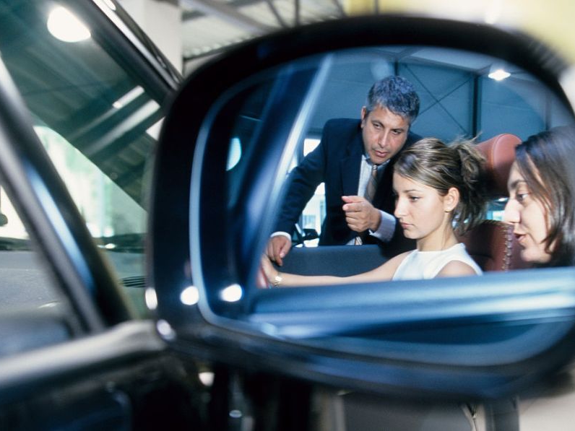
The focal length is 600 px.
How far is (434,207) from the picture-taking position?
1528mm

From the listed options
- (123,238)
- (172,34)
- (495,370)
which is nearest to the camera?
(495,370)

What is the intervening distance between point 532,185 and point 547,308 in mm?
391

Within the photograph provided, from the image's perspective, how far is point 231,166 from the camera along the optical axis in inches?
34.2

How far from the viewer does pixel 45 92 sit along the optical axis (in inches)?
48.3

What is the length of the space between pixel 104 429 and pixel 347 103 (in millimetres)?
12113

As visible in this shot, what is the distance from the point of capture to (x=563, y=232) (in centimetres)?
123

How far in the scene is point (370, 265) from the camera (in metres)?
2.01

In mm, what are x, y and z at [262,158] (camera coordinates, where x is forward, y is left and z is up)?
(915, 38, 86)

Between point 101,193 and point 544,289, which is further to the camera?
point 101,193

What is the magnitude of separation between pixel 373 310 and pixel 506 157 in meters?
0.85

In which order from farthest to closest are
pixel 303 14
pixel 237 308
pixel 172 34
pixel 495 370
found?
pixel 303 14
pixel 172 34
pixel 237 308
pixel 495 370

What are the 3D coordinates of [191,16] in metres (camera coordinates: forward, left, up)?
(13.03, 2.07, 4.28)

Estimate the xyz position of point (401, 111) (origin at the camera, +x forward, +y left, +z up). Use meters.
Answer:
(1.81, -0.34, 0.31)

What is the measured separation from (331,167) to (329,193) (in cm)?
10

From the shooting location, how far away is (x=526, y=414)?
1278 millimetres

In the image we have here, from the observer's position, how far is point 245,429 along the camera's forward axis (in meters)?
0.67

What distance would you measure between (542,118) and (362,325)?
48 cm

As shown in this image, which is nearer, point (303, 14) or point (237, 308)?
point (237, 308)

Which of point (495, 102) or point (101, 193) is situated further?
point (495, 102)

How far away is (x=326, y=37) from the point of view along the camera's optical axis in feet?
2.39

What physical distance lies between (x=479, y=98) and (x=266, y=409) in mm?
13884

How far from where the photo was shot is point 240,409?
666 millimetres
